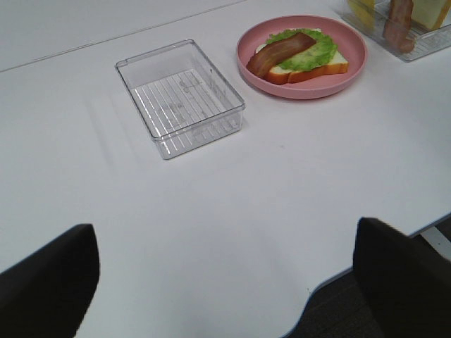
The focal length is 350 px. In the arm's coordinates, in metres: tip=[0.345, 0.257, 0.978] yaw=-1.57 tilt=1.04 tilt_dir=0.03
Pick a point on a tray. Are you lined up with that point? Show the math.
Tray: pixel (188, 105)
Going straight down, the gripper lands: below the picture
Gap right in the picture ≈ -0.064 m
Gap up in the picture ≈ 0.344 m
Picture right, in the arm's axes = (cos(yaw), sin(yaw)) = (cos(-1.57), sin(-1.57)) = (0.001, -1.000)
Picture up, in the arm's axes = (-sin(yaw), cos(yaw)) = (1.000, 0.001)
Move = gap right × picture right + gap up × picture up = -0.064 × (0.001, -1.000) + 0.344 × (1.000, 0.001) = (0.344, 0.064) m
New position = tip + move = (0.345, 0.257) + (0.344, 0.064) = (0.689, 0.321) m
Distance to move = √(0.344² + 0.064²) = 0.350 m
Lined up (within 0.02 m)? 0.350 ≥ 0.02, so no
